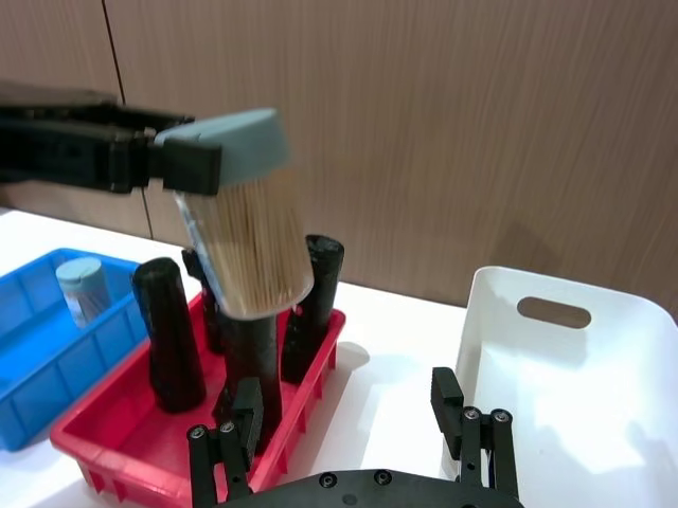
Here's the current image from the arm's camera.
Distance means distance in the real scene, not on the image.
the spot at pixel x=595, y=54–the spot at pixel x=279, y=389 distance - 46.1 centimeters
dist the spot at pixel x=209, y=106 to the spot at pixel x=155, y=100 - 9.4 centimeters
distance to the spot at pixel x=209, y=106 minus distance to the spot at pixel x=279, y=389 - 22.1 centimeters
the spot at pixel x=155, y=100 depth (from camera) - 62.0 centimeters
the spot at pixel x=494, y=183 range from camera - 52.0 centimeters
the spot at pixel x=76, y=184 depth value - 13.0 centimeters
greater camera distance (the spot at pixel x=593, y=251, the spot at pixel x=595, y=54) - the spot at pixel x=593, y=251
